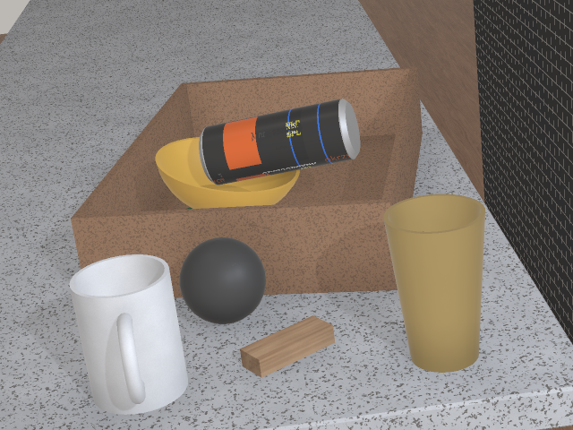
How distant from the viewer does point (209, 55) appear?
1699 millimetres

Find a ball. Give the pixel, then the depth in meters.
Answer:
[222,280], 0.868 meters

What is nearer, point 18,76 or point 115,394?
point 115,394

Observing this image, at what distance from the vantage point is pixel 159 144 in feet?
3.85

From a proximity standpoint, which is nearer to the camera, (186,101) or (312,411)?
(312,411)

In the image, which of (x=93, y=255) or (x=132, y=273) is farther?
(x=93, y=255)

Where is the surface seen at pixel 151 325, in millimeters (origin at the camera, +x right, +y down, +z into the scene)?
(-90, 74, 781)

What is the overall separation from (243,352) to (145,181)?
0.33m

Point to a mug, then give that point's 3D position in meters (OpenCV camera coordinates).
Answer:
(130, 333), at (-0.100, 0.076, 0.749)

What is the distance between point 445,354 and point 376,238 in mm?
145

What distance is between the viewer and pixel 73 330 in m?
0.93

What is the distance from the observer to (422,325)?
31.08 inches

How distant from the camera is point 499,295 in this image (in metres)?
0.90

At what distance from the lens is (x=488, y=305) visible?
2.904 ft

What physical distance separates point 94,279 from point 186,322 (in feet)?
0.39

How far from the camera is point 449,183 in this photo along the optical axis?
1125mm

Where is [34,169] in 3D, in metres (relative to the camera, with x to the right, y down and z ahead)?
(-0.282, -0.051, 1.311)

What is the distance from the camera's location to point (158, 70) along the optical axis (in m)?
1.66

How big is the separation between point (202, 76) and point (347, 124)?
641mm
